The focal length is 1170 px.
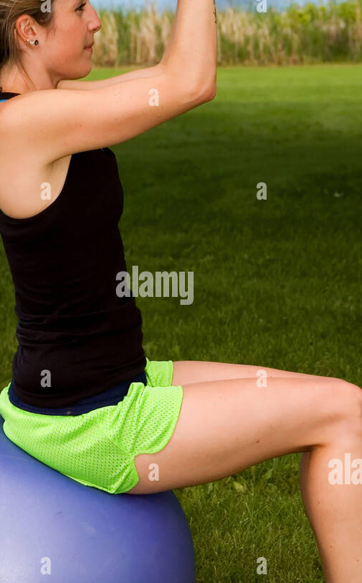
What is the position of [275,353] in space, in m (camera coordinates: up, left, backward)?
(-0.36, -0.55, -6.74)

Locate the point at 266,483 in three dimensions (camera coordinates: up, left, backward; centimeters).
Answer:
(-85, -38, -516)

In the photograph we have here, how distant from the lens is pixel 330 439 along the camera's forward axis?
10.6 feet

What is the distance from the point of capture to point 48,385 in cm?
328

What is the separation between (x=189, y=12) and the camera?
306 cm

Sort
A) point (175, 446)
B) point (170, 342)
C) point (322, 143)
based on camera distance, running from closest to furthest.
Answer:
point (175, 446) → point (170, 342) → point (322, 143)

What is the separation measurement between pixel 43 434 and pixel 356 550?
93cm

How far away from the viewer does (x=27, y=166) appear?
315 cm

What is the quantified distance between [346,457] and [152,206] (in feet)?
25.5

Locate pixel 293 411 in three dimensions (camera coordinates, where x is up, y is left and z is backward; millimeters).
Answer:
(-329, -309, -3194)

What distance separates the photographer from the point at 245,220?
1024 cm

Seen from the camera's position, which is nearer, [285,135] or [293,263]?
[293,263]

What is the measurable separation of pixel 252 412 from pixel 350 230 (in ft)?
22.0

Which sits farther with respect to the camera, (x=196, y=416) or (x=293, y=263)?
(x=293, y=263)

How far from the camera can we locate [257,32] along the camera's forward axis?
72.8ft

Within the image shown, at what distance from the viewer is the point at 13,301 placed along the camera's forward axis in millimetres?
7802

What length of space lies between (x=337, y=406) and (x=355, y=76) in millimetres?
18659

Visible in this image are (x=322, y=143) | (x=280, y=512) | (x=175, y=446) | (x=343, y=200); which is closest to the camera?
(x=175, y=446)

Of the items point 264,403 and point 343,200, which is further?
point 343,200

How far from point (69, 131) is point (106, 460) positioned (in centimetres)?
90

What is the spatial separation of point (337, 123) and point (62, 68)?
1317 centimetres

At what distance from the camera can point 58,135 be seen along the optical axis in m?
3.11

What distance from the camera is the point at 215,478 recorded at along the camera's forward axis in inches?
130
